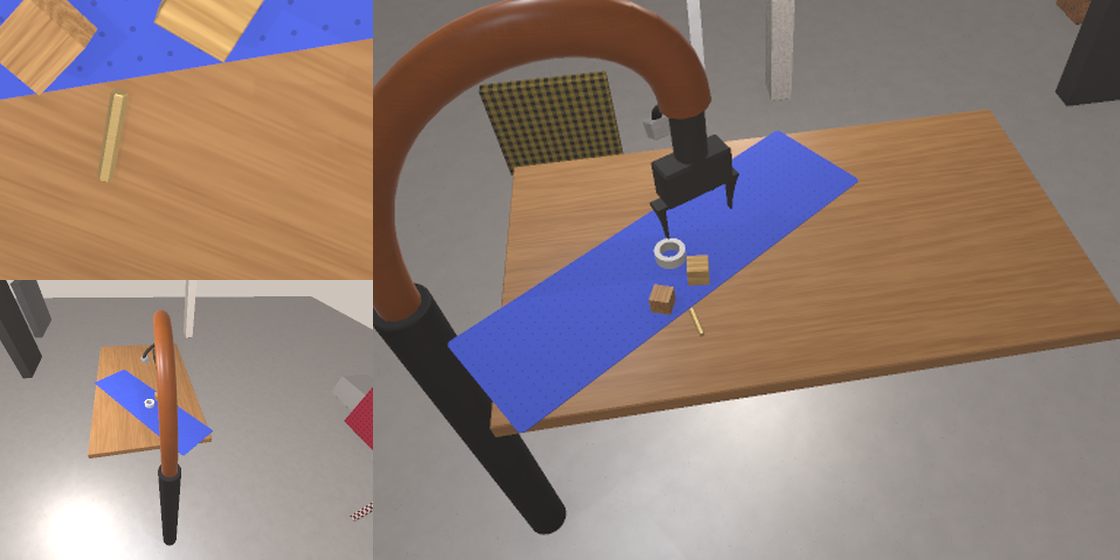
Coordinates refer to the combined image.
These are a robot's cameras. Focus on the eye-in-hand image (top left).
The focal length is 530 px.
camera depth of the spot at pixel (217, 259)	308 mm
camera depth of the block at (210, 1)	205 mm
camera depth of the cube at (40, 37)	217 mm
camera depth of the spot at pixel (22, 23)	215 mm
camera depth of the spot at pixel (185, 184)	285 mm
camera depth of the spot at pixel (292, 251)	304 mm
